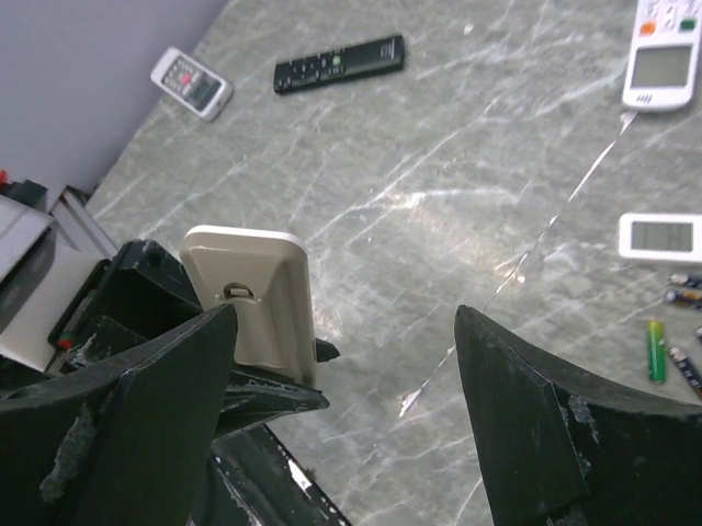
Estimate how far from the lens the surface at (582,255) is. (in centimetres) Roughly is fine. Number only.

35

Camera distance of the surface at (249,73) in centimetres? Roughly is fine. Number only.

53

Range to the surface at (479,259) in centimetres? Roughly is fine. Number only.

38

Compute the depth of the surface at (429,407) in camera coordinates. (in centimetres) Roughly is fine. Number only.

37

